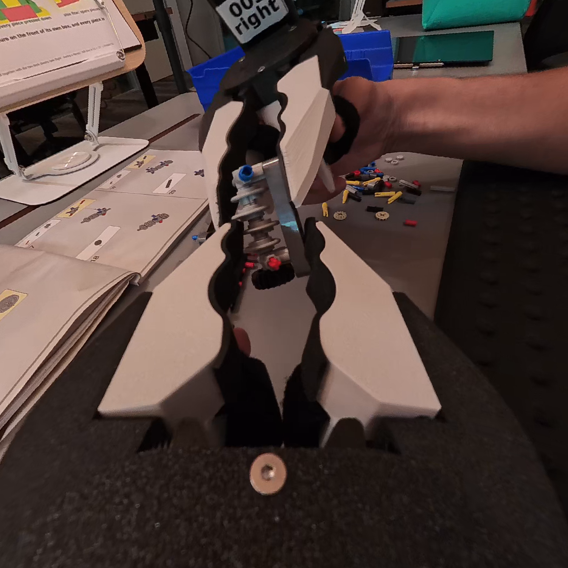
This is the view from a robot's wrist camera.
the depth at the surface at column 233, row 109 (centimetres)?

18.0 cm

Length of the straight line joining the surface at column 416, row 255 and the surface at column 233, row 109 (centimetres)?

18.6 cm

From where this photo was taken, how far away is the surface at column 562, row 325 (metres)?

0.183 m

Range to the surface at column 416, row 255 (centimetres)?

26.3 cm

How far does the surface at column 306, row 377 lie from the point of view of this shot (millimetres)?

189 mm

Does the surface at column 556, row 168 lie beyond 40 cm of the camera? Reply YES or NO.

NO

